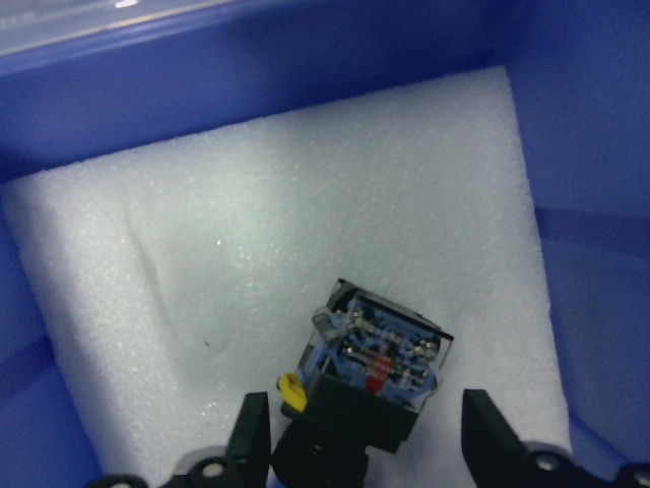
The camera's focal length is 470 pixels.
the point at (497,81) range from camera (inches): 6.3
the point at (497,81) → the point at (255,165) length (inches): 3.4
the point at (177,429) distance to camera (inches): 6.3
the point at (534,75) distance from viewpoint (inches): 5.7
